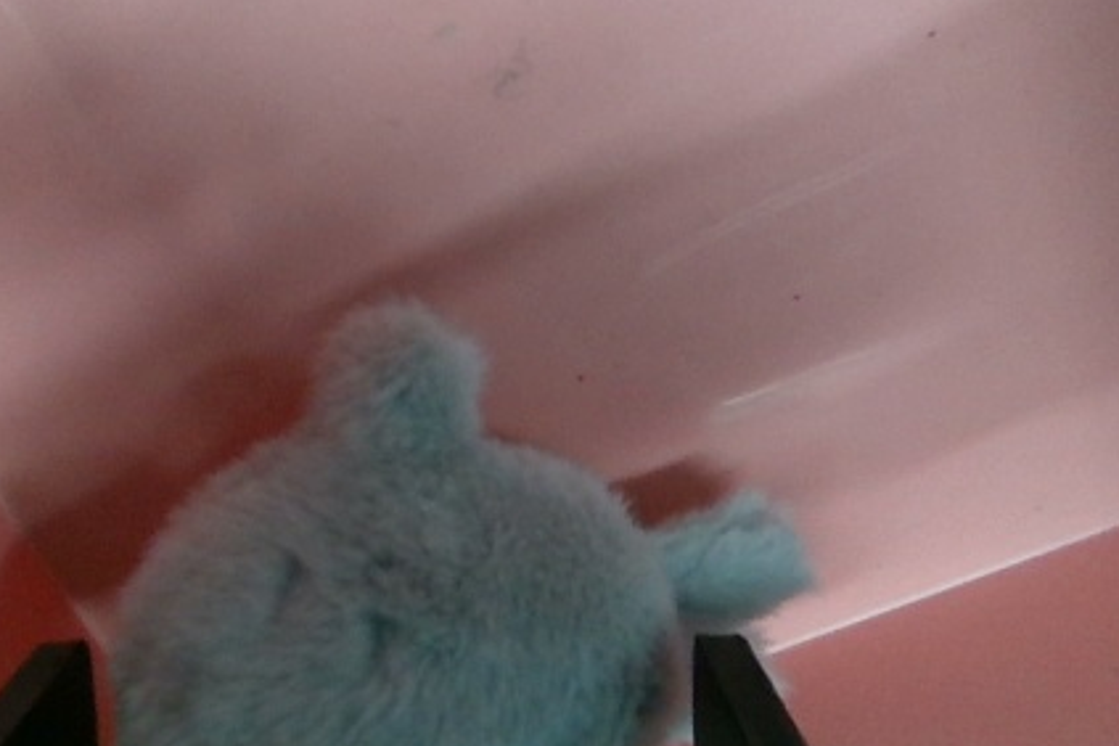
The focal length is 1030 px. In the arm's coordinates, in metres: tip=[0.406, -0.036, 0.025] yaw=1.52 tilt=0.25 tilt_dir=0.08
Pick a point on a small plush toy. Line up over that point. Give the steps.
Small plush toy: pixel (398, 657)
Where the gripper would land: (393, 657)
Gap right in the image: about 0.002 m
Gap up in the image: about 0.020 m
Image right, in the arm's axes = (cos(yaw), sin(yaw)) = (cos(1.52), sin(1.52)) = (0.051, 0.999)
Image up, in the arm's axes = (-sin(yaw), cos(yaw)) = (-0.999, 0.051)
Move = gap right * image right + gap up * image up = 0.002 * (0.051, 0.999) + 0.020 * (-0.999, 0.051) = (-0.020, 0.003) m
Target = tip + move = (0.406, -0.036) + (-0.020, 0.003) = (0.386, -0.033) m
Length of the move = sqrt((-0.020)^2 + 0.003^2) = 0.02022 m
Already lined up (within 0.02 m)? 0.02022 >= 0.02, so no
